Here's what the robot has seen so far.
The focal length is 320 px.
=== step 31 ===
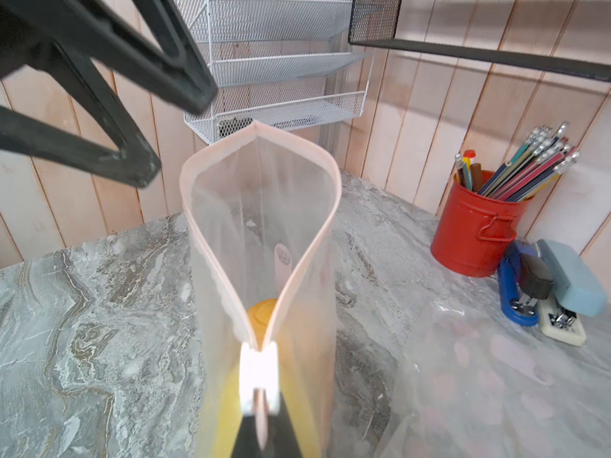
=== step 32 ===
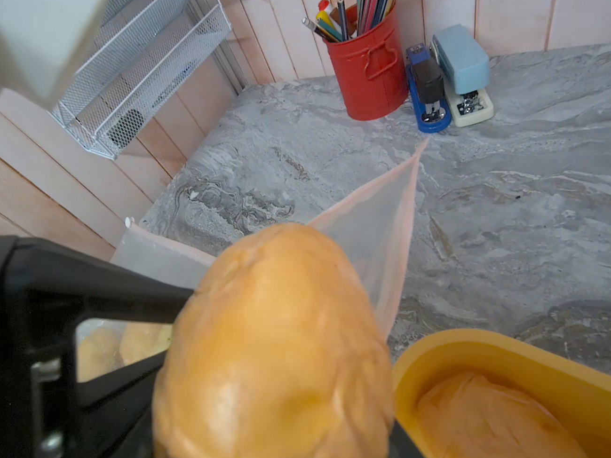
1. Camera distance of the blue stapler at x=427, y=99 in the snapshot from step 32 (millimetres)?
397 millimeters.
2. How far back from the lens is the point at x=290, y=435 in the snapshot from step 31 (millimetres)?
75 millimeters.
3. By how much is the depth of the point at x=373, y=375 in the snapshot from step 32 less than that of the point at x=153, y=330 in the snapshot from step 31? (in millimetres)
280 millimeters.
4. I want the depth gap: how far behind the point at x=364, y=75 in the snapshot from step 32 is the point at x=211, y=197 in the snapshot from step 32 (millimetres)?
102 millimeters.
